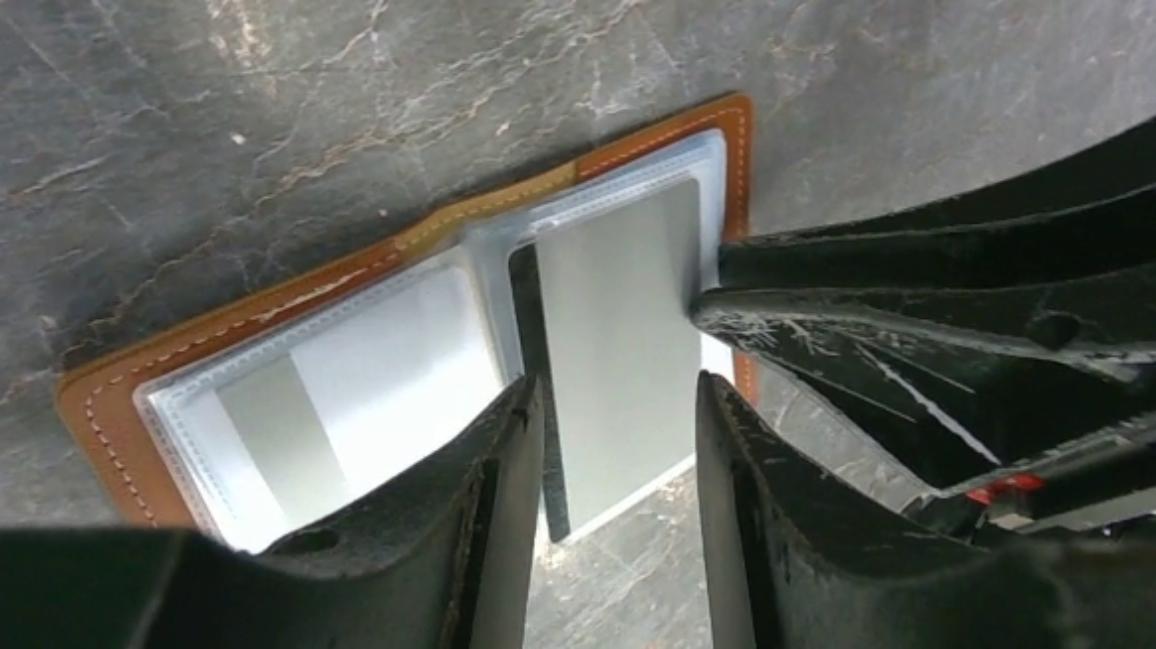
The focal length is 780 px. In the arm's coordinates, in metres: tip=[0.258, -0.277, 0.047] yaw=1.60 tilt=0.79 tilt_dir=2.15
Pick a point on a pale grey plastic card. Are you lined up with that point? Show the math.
Pale grey plastic card: pixel (616, 282)
Going straight down, the gripper lands at: (526, 334)
Error right in the image ≈ 0.025 m
Error up in the image ≈ 0.004 m
Image right, in the arm's axes = (cos(yaw), sin(yaw)) = (cos(1.60), sin(1.60)) = (-0.029, 1.000)
Image up, in the arm's axes = (-sin(yaw), cos(yaw)) = (-1.000, -0.029)
Move = error right * image right + error up * image up = 0.025 * (-0.029, 1.000) + 0.004 * (-1.000, -0.029) = (-0.005, 0.025) m
Target = tip + move = (0.258, -0.277) + (-0.005, 0.025) = (0.253, -0.252) m
Distance to move = sqrt((-0.005)^2 + 0.025^2) = 0.025 m
Lined up (within 0.02 m)? 0.025 >= 0.02, so no
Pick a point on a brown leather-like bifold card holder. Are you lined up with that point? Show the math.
Brown leather-like bifold card holder: pixel (100, 411)
Going straight down, the gripper lands at: (526, 334)
Error right in the image ≈ -0.078 m
Error up in the image ≈ 0.013 m (measured in the arm's xy plane; from this camera angle, the point appears below the landing spot)
Image right, in the arm's axes = (cos(yaw), sin(yaw)) = (cos(1.60), sin(1.60)) = (-0.029, 1.000)
Image up, in the arm's axes = (-sin(yaw), cos(yaw)) = (-1.000, -0.029)
Move = error right * image right + error up * image up = -0.078 * (-0.029, 1.000) + 0.013 * (-1.000, -0.029) = (-0.011, -0.078) m
Target = tip + move = (0.258, -0.277) + (-0.011, -0.078) = (0.247, -0.355) m
Distance to move = sqrt((-0.011)^2 + (-0.078)^2) = 0.079 m
Lined up (within 0.02 m)? 0.079 >= 0.02, so no
